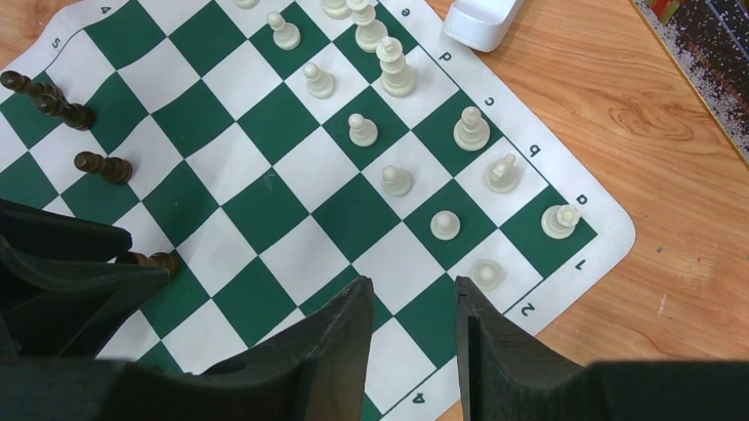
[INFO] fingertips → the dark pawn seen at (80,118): 0.248 m
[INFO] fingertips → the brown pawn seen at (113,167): 0.211 m
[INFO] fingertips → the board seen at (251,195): 0.148 m
